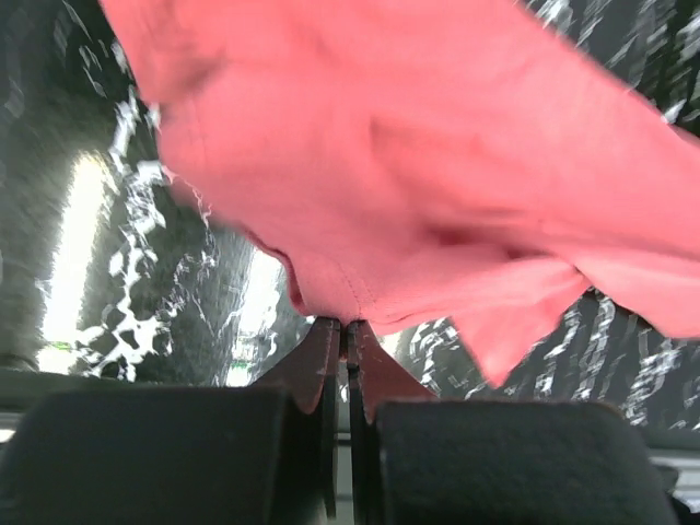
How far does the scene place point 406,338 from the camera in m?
0.39

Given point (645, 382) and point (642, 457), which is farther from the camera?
point (645, 382)

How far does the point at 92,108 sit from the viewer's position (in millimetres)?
267

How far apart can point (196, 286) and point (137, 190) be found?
0.251 ft

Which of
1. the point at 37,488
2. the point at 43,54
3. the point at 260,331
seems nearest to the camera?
the point at 37,488

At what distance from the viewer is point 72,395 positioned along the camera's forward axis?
3.4 cm

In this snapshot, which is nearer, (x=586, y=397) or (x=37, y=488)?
(x=37, y=488)

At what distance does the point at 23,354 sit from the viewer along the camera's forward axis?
0.28 m

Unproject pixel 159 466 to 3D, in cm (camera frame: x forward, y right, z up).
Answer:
(3.1, -1.4, -1.4)

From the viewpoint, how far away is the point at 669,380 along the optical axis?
546 millimetres

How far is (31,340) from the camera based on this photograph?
0.28 meters

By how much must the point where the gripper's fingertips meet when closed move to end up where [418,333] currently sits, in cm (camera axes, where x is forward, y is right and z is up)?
(24.1, 6.3, -4.1)

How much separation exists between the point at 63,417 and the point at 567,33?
0.47 meters

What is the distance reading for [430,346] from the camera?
39.8cm

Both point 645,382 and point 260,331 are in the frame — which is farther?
point 645,382

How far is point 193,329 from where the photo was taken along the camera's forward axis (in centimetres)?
31.6

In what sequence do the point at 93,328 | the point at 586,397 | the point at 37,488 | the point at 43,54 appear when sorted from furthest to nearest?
the point at 586,397 → the point at 93,328 → the point at 43,54 → the point at 37,488

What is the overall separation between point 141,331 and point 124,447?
1.003 feet

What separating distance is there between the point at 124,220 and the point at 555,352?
0.43m

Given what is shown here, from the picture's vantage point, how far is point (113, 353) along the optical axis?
0.981ft

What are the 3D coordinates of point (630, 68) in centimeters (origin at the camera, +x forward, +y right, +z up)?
(42.2, 27.9, 19.9)

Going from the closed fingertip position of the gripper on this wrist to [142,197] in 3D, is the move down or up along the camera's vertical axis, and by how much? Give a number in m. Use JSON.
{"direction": "up", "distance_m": 0.066}

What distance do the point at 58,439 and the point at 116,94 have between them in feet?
0.98

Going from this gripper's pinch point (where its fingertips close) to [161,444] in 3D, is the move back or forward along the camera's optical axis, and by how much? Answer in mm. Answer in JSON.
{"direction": "back", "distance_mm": 118}

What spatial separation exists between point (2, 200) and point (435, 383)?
29.7cm

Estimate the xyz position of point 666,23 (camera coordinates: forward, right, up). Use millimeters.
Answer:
(429, 319, 247)

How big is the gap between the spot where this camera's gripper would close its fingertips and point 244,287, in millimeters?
192
